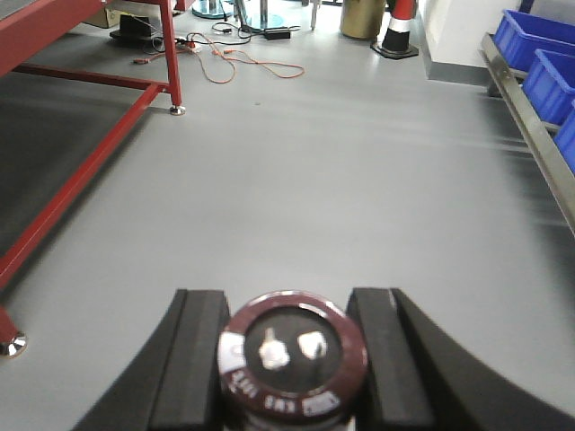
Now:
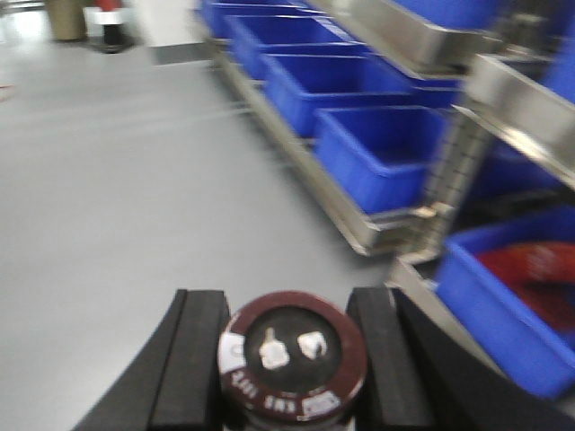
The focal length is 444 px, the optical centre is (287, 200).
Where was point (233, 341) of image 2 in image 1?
moved
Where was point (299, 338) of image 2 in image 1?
moved
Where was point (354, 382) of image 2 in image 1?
moved
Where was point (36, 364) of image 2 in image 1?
[94, 332]
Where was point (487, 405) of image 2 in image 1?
on the gripper
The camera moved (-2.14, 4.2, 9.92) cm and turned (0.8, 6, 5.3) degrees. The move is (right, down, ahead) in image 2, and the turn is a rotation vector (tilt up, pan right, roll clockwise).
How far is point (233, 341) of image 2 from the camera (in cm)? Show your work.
Match in image 1: it moved, so can't triangulate
Depth ≈ 10.6 cm
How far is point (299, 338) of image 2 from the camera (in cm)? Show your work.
Match in image 1: it moved, so can't triangulate
Depth ≈ 10.9 cm
